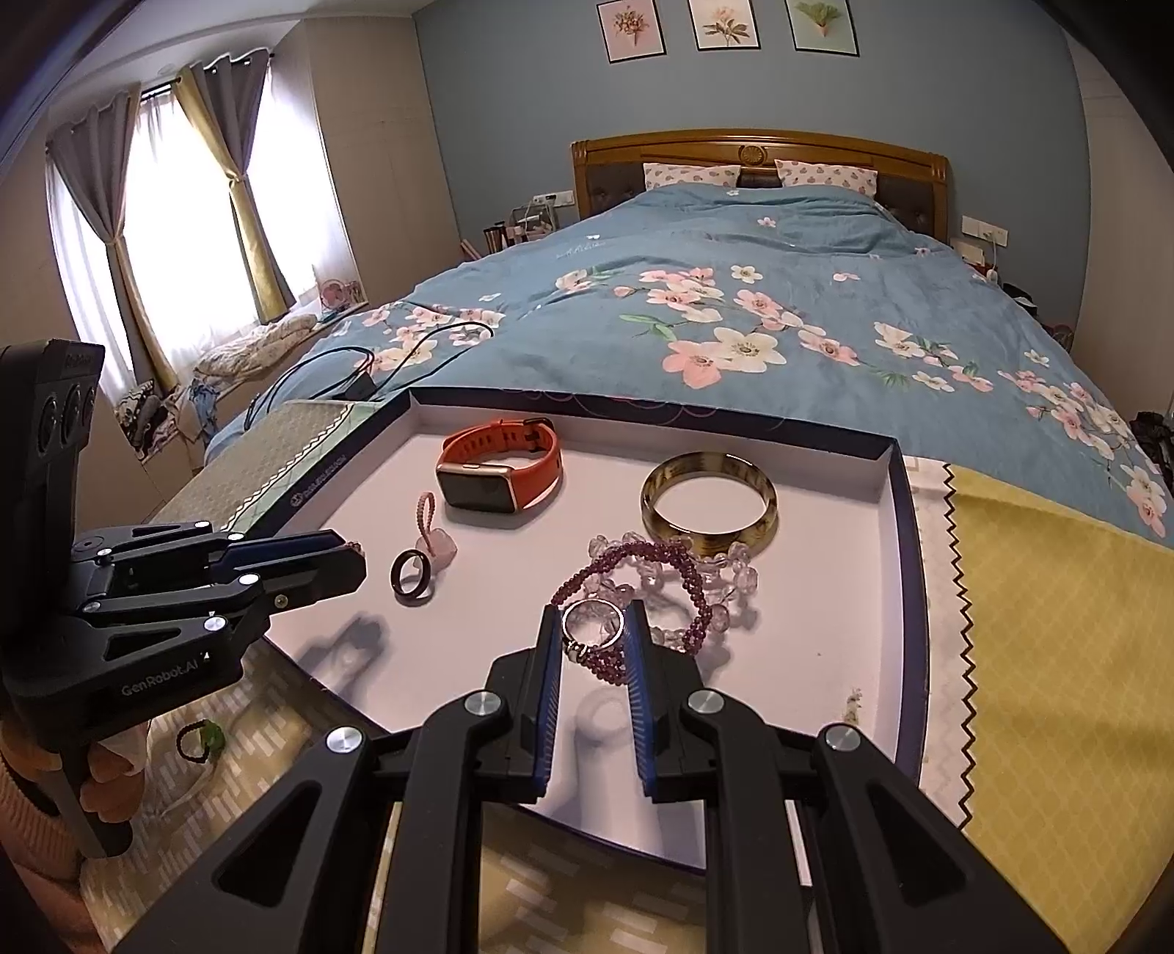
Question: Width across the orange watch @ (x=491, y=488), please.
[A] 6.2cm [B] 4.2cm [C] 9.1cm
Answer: [A]

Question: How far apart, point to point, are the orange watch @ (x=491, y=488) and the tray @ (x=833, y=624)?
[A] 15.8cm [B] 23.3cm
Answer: [A]

